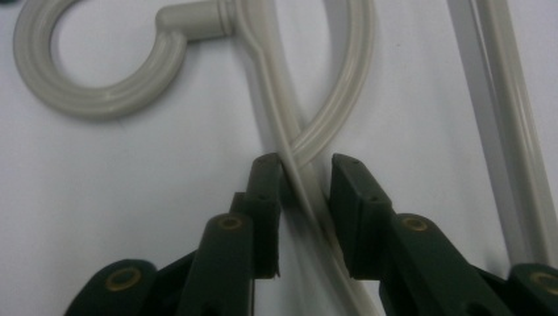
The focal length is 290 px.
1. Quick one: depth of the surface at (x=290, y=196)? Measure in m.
The depth is 0.097 m.
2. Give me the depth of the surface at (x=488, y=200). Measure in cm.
Looks like 9.8 cm.
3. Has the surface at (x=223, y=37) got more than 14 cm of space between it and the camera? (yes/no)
No
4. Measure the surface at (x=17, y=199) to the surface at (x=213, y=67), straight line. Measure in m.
It's about 0.099 m.
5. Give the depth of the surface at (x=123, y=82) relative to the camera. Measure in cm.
The surface at (x=123, y=82) sits about 9.4 cm away.
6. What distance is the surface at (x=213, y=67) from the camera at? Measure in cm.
Roughly 10.0 cm.
